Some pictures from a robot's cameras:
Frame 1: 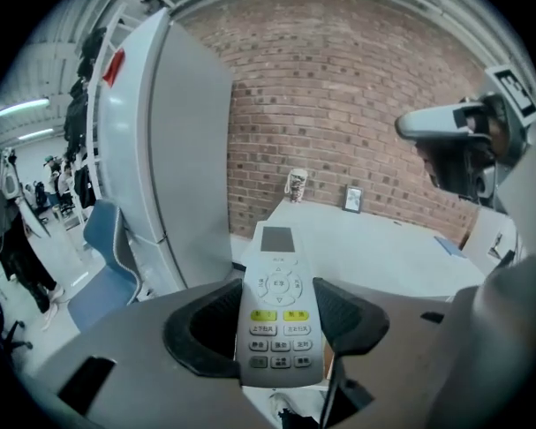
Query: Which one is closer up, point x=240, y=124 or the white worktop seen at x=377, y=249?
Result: white worktop seen at x=377, y=249
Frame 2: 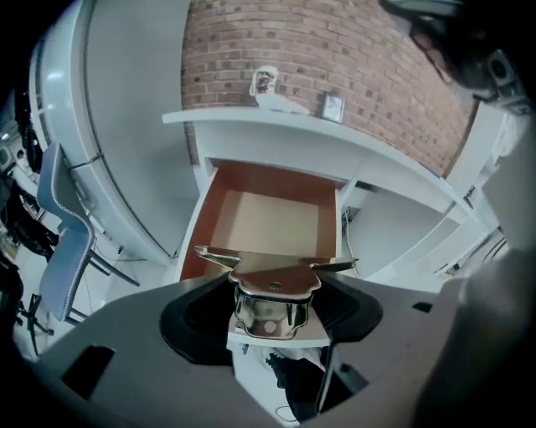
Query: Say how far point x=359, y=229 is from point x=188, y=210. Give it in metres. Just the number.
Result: 1.175
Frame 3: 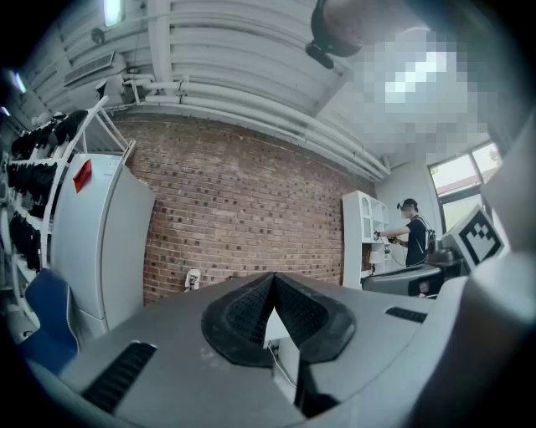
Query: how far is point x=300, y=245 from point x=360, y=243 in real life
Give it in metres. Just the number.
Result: 0.713
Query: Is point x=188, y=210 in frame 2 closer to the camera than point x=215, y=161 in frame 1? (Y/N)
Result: N
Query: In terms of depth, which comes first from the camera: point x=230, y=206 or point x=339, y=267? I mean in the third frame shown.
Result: point x=230, y=206
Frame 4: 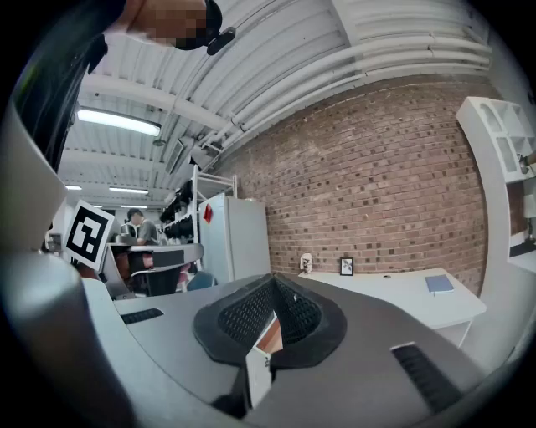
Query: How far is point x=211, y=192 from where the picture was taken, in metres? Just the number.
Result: 1.800
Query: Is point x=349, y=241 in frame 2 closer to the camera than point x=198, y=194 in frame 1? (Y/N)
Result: N
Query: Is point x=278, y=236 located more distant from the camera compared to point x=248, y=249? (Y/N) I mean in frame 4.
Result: Y
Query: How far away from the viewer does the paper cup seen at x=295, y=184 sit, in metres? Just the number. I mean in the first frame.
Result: 0.671
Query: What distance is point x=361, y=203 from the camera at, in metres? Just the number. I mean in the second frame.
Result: 0.758
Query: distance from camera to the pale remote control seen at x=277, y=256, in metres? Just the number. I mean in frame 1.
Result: 0.106
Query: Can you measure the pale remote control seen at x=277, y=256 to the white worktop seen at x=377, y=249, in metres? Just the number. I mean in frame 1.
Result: 0.519
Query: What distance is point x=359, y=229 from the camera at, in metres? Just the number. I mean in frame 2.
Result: 0.729
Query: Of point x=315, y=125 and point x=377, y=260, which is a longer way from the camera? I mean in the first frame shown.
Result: point x=315, y=125
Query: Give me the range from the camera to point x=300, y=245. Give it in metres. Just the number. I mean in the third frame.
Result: 1.301
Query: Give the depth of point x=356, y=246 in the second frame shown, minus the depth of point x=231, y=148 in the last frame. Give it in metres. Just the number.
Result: -1.261
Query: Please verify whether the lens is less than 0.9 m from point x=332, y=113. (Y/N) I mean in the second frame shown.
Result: Y
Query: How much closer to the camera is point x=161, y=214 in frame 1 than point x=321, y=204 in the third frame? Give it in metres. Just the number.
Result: 1.097
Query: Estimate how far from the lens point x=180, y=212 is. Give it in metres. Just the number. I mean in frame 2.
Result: 0.711
